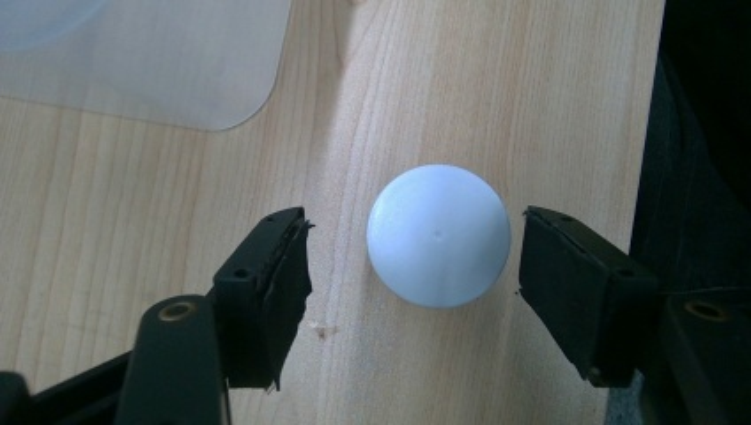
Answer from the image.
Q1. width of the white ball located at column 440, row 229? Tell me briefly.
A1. Just about 0.040 m.

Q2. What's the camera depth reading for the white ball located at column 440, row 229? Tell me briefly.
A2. 0.109 m or so.

